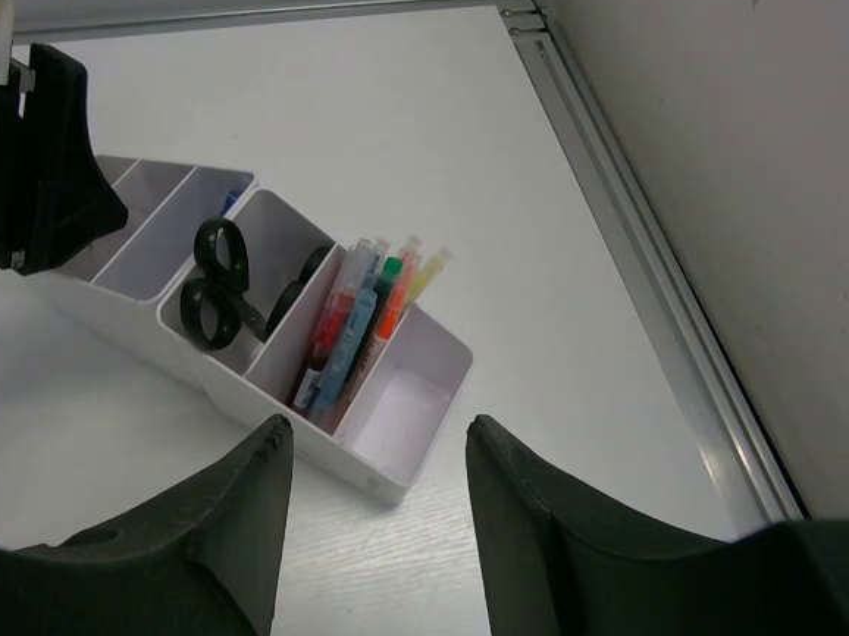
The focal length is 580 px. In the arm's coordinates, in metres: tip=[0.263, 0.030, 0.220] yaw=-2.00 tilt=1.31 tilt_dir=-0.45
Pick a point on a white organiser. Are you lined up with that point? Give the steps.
White organiser: at (373, 439)
Spot straight below the gripper: (362, 545)
Gap right in the picture ≈ 0.006 m
Gap up in the picture ≈ 0.066 m
Picture right, in the arm's axes = (cos(yaw), sin(yaw)) = (cos(-2.00), sin(-2.00)) = (-0.416, -0.909)
Picture up, in the arm's axes = (-sin(yaw), cos(yaw)) = (0.909, -0.416)
Move = gap right * picture right + gap up * picture up = 0.006 * (-0.416, -0.909) + 0.066 * (0.909, -0.416) = (0.057, -0.033) m
Target = tip + move = (0.263, 0.030) + (0.057, -0.033) = (0.320, -0.003) m
Length of the move = sqrt(0.057^2 + (-0.033)^2) = 0.066 m
Lined up (within 0.02 m)? 0.066 >= 0.02, so no
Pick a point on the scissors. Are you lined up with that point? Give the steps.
Scissors: at (221, 290)
Spot straight below the gripper: (362, 545)
Gap right in the picture ≈ -0.072 m
Gap up in the picture ≈ 0.099 m
Picture right, in the arm's axes = (cos(yaw), sin(yaw)) = (cos(-2.00), sin(-2.00)) = (-0.416, -0.909)
Picture up, in the arm's axes = (-sin(yaw), cos(yaw)) = (0.909, -0.416)
Move = gap right * picture right + gap up * picture up = -0.072 * (-0.416, -0.909) + 0.099 * (0.909, -0.416) = (0.120, 0.024) m
Target = tip + move = (0.263, 0.030) + (0.120, 0.024) = (0.383, 0.054) m
Length of the move = sqrt(0.120^2 + 0.024^2) = 0.122 m
Lined up (within 0.02 m)? 0.122 >= 0.02, so no
